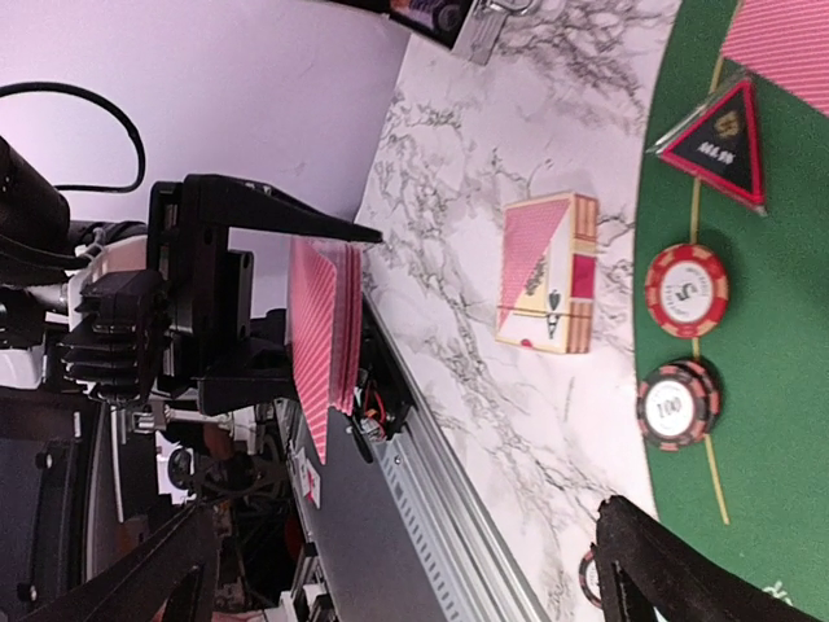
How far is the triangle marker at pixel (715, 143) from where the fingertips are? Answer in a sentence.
From the end effector fingertips to the triangle marker at pixel (715, 143) it is 202 millimetres.
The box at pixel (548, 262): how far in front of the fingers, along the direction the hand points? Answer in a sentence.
The remaining forward travel before the fingers are even with the box at pixel (548, 262) is 171 millimetres.
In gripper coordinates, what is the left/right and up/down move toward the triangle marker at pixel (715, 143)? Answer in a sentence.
It's 142 millimetres right and 85 millimetres up in the gripper's frame.
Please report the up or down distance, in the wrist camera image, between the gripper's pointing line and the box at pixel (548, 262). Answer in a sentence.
In the eye-in-hand camera, the up/down gap between the gripper's aim and the box at pixel (548, 262) is 3 millimetres up.
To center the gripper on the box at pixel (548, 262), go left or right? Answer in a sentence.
Relative to my fingers, the box at pixel (548, 262) is on my right.
